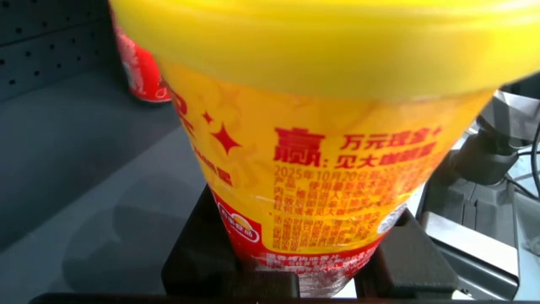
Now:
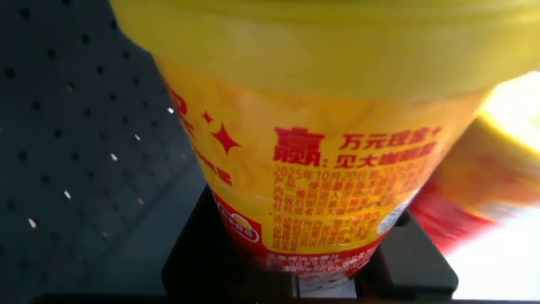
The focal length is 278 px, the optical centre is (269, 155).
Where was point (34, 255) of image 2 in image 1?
out of view
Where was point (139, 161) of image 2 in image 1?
[59, 16]
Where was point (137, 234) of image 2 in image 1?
[46, 88]
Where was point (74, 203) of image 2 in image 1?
out of view
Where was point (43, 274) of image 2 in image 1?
out of view
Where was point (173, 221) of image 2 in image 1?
[85, 88]
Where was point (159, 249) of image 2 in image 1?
[65, 103]
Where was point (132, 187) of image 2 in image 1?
[48, 38]
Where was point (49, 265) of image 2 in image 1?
out of view
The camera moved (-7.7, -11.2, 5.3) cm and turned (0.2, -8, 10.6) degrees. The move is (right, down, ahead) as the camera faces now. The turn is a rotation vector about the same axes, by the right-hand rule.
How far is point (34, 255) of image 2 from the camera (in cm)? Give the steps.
Match in image 1: out of view, so can't triangulate
Estimated depth ~ 19.8 cm
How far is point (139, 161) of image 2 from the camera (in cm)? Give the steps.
Match in image 1: (59, 16)
Lens distortion: small
Without the rotation = (59, 16) rotated by (-0.2, 8, -10.6) degrees = (96, 64)
Parallax in y = 64 - 161 = -97 px
Pixels from centre = 64 - 155 = -91 px
Depth = (focal length * move down - pixels from centre * move ahead) / parallax = (278 * (-11.2) - (-91) * 5.3) / (-97) = (-3113.6 - (-482.3)) / (-97) = -2631.3 / (-97) = 27.1 cm
